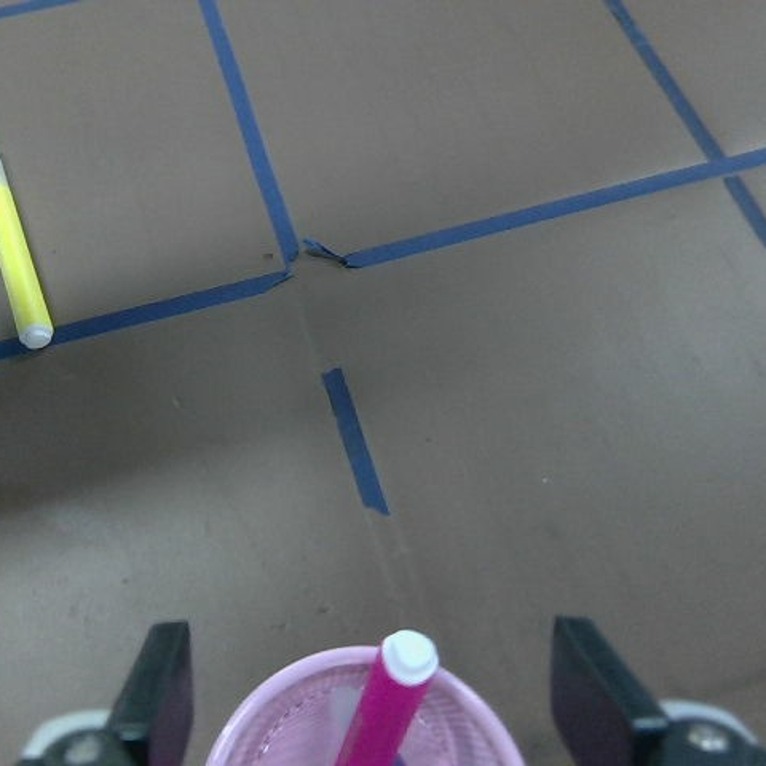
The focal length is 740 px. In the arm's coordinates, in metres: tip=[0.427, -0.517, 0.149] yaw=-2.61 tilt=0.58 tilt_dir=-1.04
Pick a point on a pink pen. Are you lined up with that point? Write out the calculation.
Pink pen: at (404, 666)
Where the gripper would land: (359, 682)
Gap right in the image ≈ 0.012 m
Gap up in the image ≈ 0.002 m
Image right, in the arm's axes = (cos(yaw), sin(yaw)) = (cos(-2.61), sin(-2.61)) = (-0.862, -0.507)
Image up, in the arm's axes = (-sin(yaw), cos(yaw)) = (0.507, -0.862)
Move = gap right * image right + gap up * image up = 0.012 * (-0.862, -0.507) + 0.002 * (0.507, -0.862) = (-0.009, -0.008) m
Goal = tip + move = (0.427, -0.517) + (-0.009, -0.008) = (0.418, -0.525) m
Distance to move = sqrt((-0.009)^2 + (-0.008)^2) = 0.012 m
Lined up (within 0.02 m)? 0.012 < 0.02, so yes
